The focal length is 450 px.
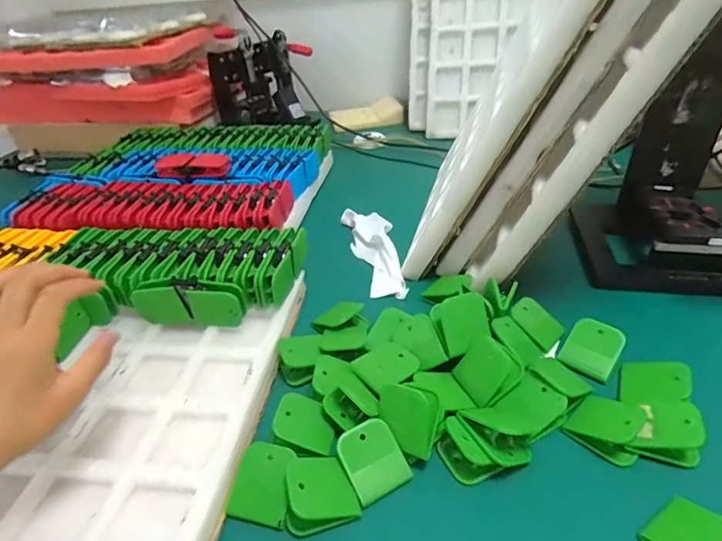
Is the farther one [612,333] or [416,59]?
[416,59]

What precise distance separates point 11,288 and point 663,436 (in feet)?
1.635

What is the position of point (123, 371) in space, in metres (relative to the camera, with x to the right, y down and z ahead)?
(-0.236, 0.101, 0.447)

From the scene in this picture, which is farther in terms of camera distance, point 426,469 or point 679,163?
point 679,163

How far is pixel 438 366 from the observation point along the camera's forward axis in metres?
0.432

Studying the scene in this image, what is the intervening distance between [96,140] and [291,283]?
0.731 meters

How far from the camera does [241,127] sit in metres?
0.880

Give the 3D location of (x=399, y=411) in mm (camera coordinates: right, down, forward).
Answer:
(32, 118, 374)

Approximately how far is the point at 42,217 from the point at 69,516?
1.454ft

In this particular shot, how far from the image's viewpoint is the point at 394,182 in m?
0.903

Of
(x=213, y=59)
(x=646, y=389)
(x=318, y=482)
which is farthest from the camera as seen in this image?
(x=213, y=59)

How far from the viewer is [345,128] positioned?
1.069 metres

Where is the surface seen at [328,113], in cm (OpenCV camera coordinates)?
(-8.1, -38.9, 111.6)

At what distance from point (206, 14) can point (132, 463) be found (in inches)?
39.43

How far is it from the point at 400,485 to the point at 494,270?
24.8 centimetres

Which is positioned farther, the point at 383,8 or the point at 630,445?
the point at 383,8

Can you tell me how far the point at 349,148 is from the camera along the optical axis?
93.4 cm

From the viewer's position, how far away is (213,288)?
0.473 metres

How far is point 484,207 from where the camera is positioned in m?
0.509

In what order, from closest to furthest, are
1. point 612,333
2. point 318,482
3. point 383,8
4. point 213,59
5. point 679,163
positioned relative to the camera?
point 318,482
point 612,333
point 679,163
point 213,59
point 383,8

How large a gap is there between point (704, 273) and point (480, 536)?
0.408m

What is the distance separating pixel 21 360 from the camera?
11.54 inches

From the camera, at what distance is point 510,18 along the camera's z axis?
88.2cm
